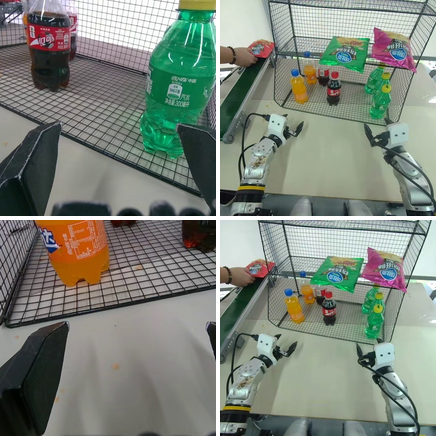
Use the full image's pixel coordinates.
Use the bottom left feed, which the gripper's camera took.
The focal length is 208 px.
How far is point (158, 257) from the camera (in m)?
0.26
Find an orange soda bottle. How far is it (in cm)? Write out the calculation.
Location: (72, 237)
Endpoints: (44, 241), (105, 230)
Apparent span = sqrt((105 - 44)^2 + (241 - 230)^2) = 62 px
Actual span: about 6.0 cm
Depth = focal length * actual span / apparent span = 208 * 6.0 / 62 = 20.1 cm
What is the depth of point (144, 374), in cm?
14.2
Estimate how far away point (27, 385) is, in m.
0.06
